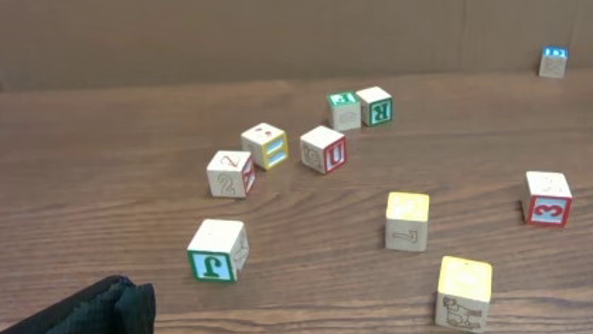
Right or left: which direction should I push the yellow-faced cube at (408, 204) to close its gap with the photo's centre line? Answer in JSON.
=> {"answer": "left"}
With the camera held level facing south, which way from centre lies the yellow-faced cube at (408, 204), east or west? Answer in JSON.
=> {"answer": "west"}
